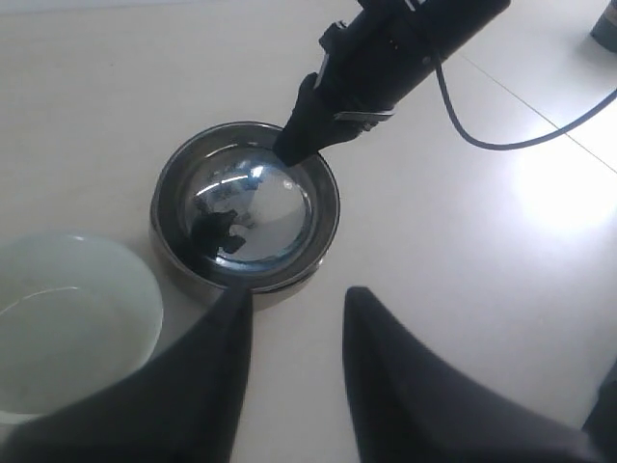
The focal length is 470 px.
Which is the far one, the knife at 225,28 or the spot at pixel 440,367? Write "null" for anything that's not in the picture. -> null
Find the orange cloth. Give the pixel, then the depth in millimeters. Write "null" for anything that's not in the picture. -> null
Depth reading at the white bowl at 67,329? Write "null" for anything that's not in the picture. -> 336mm
